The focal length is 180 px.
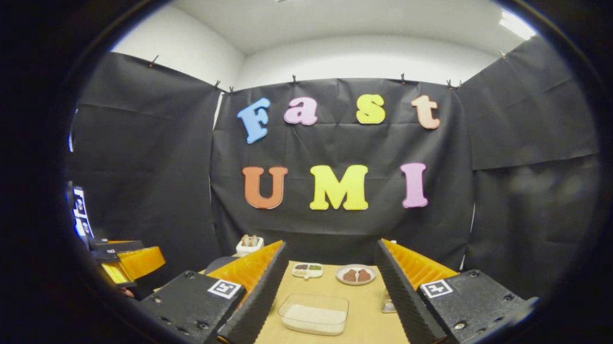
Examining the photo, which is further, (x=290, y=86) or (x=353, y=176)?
(x=290, y=86)

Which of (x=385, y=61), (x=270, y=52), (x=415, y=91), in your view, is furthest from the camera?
(x=270, y=52)

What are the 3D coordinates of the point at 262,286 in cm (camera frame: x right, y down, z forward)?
(-2.8, 7.5, 8.3)

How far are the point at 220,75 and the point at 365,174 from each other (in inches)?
80.67

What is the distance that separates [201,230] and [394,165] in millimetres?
1376

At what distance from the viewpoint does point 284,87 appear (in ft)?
4.138

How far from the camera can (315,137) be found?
46.07 inches

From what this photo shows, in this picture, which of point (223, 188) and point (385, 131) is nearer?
point (385, 131)

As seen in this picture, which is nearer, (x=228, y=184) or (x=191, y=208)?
(x=191, y=208)

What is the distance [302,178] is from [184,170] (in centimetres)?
81.2

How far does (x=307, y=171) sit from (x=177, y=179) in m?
0.898

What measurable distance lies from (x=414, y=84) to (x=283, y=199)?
140.4 cm

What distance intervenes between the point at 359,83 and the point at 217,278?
1.436 m

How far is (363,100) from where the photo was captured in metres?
1.137

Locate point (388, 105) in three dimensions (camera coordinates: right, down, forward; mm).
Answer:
(562, -541, 1095)

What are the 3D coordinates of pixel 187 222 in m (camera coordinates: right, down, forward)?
(-0.819, 0.376, 0.976)

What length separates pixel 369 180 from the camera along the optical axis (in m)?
1.061

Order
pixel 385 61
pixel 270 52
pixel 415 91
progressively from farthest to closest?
pixel 270 52
pixel 385 61
pixel 415 91

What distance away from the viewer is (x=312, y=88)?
1228 millimetres

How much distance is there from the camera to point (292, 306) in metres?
0.512

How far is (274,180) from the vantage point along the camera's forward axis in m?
1.168

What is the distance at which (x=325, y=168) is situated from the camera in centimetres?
114.0

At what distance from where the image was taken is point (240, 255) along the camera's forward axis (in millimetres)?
760
